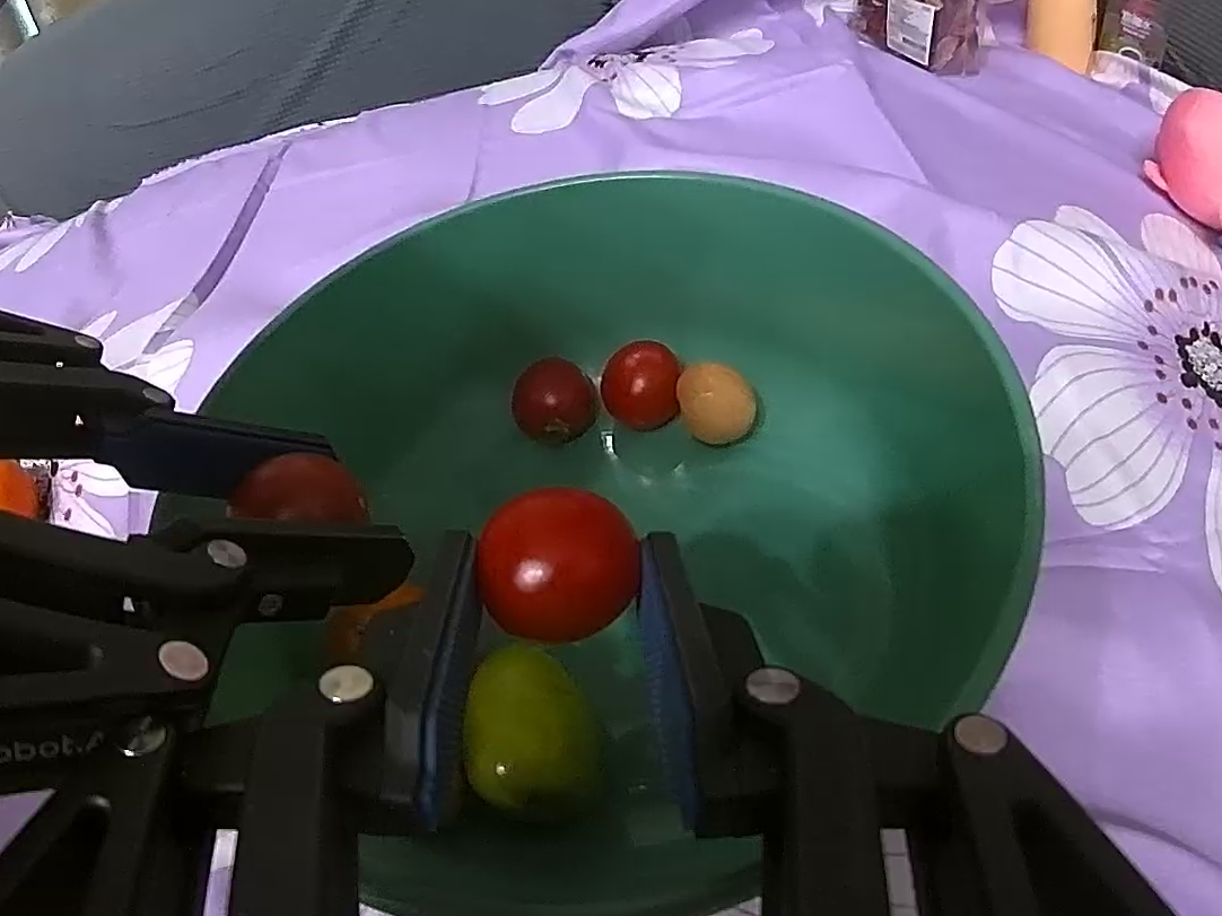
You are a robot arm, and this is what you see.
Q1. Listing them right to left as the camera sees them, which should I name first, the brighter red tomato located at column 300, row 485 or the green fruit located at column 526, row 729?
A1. The green fruit.

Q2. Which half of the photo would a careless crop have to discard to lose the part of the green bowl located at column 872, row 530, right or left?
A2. Right.

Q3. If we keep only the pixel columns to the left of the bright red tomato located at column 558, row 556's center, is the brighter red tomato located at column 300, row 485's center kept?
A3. Yes.

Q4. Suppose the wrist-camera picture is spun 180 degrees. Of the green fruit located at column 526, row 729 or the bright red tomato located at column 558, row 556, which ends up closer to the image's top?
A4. The green fruit.

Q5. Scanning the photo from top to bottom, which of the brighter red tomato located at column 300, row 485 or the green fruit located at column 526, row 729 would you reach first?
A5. The brighter red tomato.

